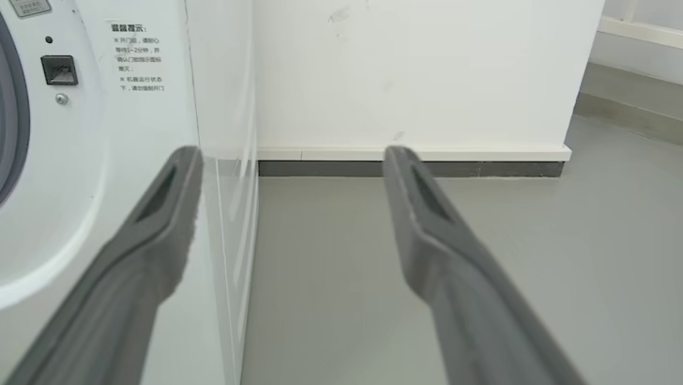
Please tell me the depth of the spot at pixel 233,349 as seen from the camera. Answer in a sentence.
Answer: It's roughly 55.1 centimeters from the lens.
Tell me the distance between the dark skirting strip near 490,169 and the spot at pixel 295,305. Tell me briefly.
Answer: Estimated: 56.9 centimeters.
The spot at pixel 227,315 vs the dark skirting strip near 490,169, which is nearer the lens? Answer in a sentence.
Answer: Pretty sure it's the spot at pixel 227,315.
